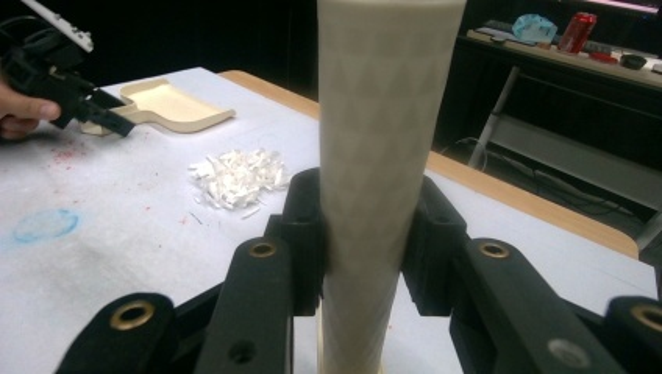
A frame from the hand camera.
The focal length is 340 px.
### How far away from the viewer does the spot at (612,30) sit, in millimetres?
1452 millimetres

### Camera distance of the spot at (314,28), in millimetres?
1463 millimetres

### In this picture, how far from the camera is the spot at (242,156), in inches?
17.4 inches

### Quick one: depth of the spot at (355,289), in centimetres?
9.1 centimetres

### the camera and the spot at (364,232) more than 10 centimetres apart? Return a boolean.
False

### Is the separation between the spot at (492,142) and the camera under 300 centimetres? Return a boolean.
True

